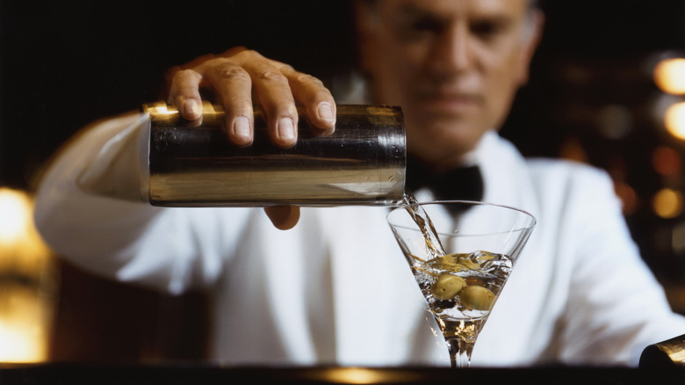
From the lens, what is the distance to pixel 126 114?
1371mm

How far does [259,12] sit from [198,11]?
20 centimetres

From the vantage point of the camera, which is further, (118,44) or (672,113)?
(672,113)

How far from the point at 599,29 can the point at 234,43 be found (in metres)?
1.96

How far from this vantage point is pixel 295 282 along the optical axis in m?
1.54

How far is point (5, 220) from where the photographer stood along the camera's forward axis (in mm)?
2336

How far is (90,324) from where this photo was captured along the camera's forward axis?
176 cm

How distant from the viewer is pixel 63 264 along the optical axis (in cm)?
179

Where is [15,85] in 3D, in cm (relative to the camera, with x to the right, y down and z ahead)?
(-93, -30, 173)

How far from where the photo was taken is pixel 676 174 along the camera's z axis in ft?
8.91

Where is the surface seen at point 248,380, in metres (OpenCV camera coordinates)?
(-0.07, 0.13, 0.43)

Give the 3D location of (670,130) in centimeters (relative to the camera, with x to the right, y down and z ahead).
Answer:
(148, -28, 275)

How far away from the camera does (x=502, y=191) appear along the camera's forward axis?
161 centimetres

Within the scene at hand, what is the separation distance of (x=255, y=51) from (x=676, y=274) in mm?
2531

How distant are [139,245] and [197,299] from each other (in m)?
0.47

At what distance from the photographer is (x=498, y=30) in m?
1.38

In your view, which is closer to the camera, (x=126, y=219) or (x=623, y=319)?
(x=126, y=219)

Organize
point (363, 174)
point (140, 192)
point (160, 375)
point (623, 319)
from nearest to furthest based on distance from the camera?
point (160, 375)
point (363, 174)
point (140, 192)
point (623, 319)

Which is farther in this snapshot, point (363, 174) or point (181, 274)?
point (181, 274)

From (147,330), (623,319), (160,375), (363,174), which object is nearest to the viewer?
(160,375)

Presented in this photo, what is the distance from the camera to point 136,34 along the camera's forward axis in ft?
5.25

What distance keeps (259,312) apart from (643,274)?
96cm

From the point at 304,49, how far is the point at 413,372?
36.1 inches
